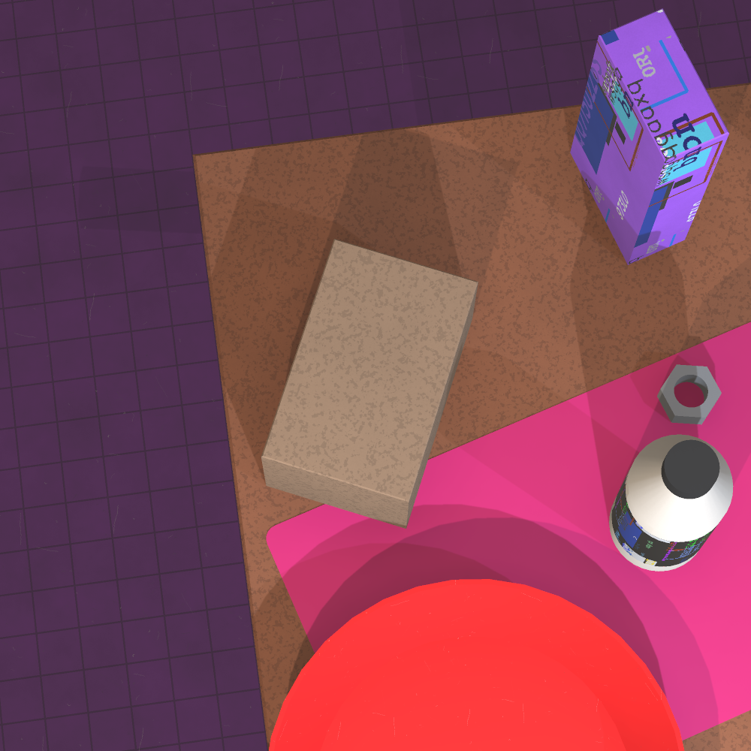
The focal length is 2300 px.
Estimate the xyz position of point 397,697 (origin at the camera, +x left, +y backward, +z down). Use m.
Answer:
(-0.013, -1.351, 0.189)

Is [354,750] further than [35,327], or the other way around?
[35,327]

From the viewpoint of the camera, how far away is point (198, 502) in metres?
2.174

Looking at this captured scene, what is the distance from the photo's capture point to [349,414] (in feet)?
4.339

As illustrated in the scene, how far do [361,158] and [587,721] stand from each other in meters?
0.377

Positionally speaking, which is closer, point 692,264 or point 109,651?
point 692,264

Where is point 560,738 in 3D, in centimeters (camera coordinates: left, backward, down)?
(-10.8, -134.6, 21.2)

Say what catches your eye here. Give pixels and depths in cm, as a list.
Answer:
- nut [697, 378]: 139.6 cm

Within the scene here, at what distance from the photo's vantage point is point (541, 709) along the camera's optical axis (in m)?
1.350

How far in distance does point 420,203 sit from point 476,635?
27.5 centimetres

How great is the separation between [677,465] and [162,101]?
45.35 inches

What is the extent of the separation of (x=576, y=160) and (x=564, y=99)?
0.859m

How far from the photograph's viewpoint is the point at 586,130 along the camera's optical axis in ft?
4.545

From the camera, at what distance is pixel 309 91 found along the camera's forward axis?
7.503 feet

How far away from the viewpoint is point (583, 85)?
2.290m

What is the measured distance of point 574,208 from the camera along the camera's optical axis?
1438 mm

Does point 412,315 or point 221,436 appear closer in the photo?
point 412,315

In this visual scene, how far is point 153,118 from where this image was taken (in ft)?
7.474
